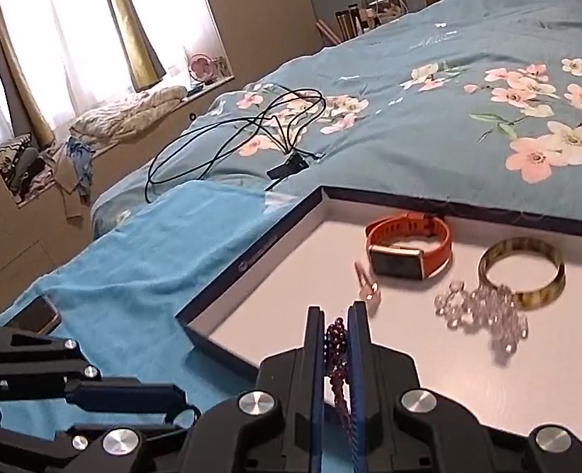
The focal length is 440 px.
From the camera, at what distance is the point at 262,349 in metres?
0.30

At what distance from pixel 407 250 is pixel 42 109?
2470mm

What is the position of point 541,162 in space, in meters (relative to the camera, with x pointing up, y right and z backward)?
(0.088, 0.304, -0.462)

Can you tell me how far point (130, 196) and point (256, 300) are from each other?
756mm

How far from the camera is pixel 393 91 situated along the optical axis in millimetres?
892

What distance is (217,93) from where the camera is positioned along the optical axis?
248.7 cm

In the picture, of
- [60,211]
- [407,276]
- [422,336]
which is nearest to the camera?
[422,336]

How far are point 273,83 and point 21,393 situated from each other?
121.3 cm

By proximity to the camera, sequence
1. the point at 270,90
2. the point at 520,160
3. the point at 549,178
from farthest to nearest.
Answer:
the point at 270,90 > the point at 520,160 > the point at 549,178

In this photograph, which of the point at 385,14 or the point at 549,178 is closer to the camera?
the point at 549,178

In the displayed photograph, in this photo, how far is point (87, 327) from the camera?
0.39 m

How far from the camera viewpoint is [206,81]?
2.55 metres

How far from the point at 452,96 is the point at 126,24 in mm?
2295

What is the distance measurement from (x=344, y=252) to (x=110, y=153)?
2050mm

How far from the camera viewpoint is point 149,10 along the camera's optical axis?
7.623 ft

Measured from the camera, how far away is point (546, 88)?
0.63 metres

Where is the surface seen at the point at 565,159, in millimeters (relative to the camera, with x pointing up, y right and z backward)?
(92, 335, -453)

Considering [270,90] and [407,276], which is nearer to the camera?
[407,276]

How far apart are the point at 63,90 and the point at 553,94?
96.03 inches

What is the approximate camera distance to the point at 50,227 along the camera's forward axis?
1945 mm

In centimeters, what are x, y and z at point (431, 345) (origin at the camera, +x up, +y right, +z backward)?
(-6.9, 8.6, -25.7)

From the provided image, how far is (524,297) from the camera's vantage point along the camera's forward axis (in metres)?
0.25

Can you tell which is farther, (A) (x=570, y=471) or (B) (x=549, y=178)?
(B) (x=549, y=178)
